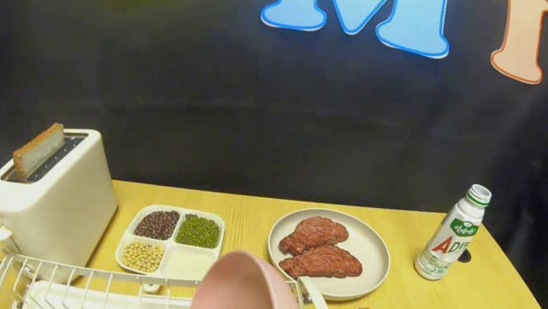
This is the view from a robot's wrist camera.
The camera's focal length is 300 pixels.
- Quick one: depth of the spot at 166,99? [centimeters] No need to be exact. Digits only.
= 55
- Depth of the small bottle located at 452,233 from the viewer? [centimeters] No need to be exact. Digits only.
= 39
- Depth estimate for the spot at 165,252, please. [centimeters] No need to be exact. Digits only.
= 41
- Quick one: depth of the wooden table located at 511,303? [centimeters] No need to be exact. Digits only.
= 36
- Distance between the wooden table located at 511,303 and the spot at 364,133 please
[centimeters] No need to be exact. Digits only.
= 49
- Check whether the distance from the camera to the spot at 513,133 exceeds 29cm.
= yes
